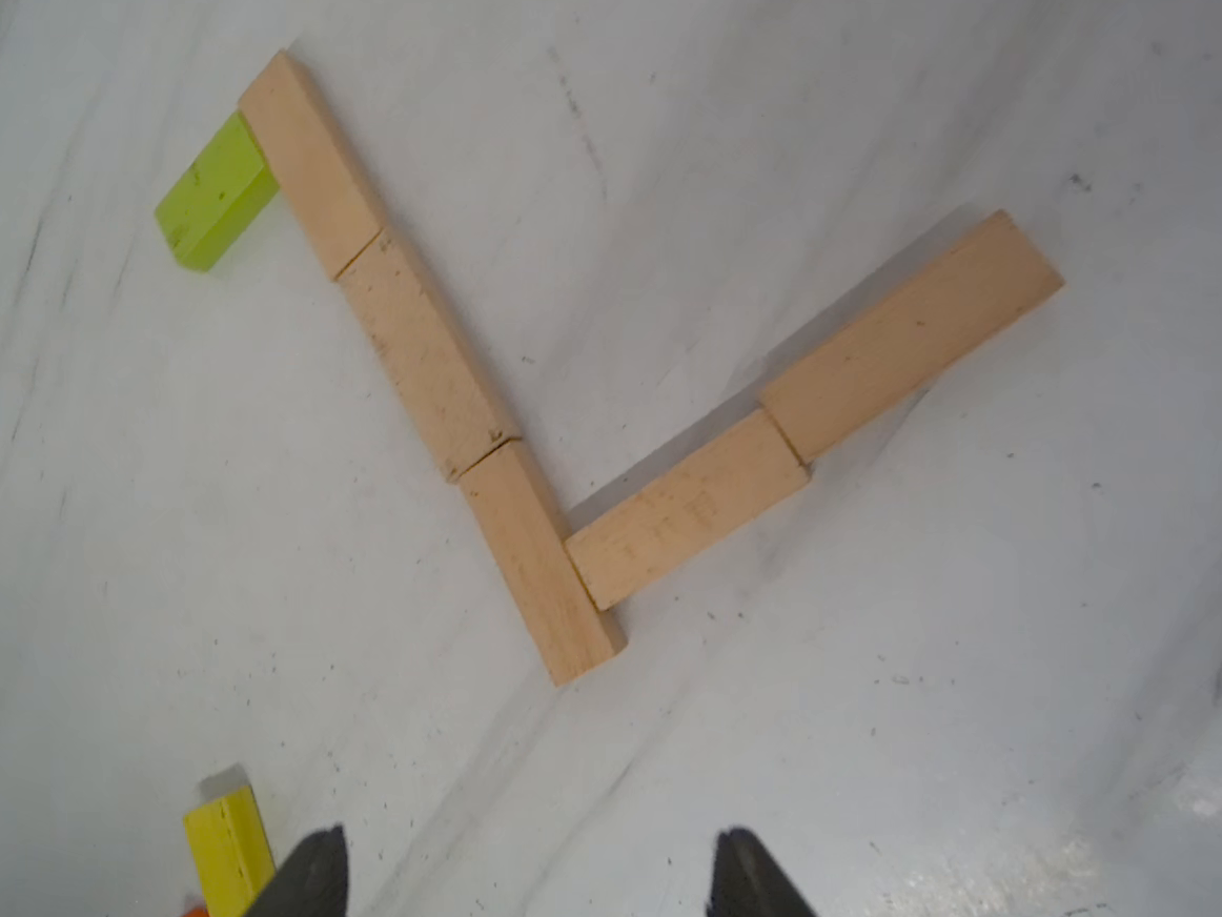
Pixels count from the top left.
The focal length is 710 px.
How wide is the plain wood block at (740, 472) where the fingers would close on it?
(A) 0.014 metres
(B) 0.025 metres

(B) 0.025 metres

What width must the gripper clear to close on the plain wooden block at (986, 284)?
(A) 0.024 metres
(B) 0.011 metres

(A) 0.024 metres

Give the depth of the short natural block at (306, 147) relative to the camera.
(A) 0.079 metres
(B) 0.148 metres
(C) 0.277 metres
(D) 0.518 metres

(C) 0.277 metres

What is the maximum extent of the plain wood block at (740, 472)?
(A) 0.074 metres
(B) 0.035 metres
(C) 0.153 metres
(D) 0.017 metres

(A) 0.074 metres

